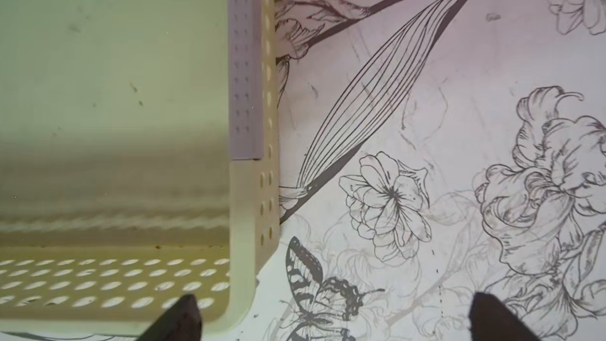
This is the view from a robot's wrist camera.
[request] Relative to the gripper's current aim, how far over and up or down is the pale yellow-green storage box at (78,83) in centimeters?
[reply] left: 19.0, then up: 0.9
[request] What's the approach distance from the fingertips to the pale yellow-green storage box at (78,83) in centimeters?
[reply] 16.3
